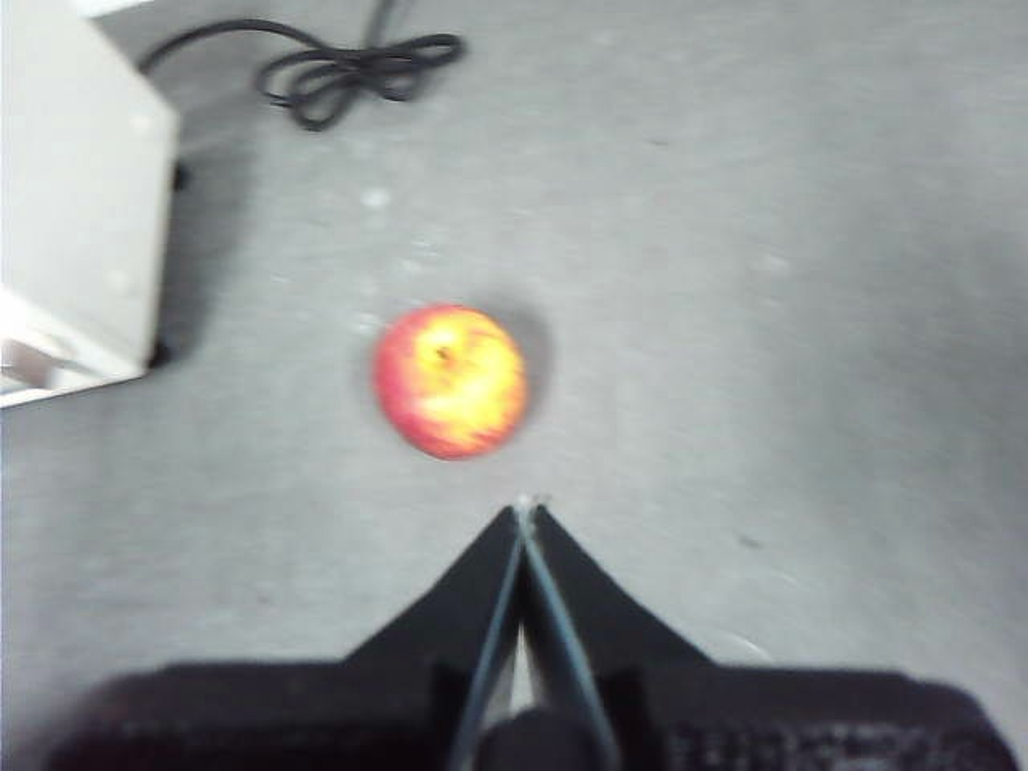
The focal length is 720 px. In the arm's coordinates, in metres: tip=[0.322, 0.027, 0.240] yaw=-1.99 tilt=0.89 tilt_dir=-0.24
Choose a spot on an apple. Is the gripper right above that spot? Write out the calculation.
Apple: pixel (452, 381)
Going straight down, the gripper lands at: (624, 676)
Error right in the image ≈ -0.068 m
Error up in the image ≈ 0.122 m
Image right, in the arm's axes = (cos(yaw), sin(yaw)) = (cos(-1.99), sin(-1.99)) = (-0.407, -0.913)
Image up, in the arm's axes = (-sin(yaw), cos(yaw)) = (0.913, -0.407)
Move = error right × image right + error up × image up = -0.068 × (-0.407, -0.913) + 0.122 × (0.913, -0.407) = (0.139, 0.012) m
New position = tip + move = (0.322, 0.027) + (0.139, 0.012) = (0.461, 0.039) m
Distance to move = √(0.139² + 0.012²) = 0.140 m
Lined up (within 0.02 m)? 0.140 ≥ 0.02, so no
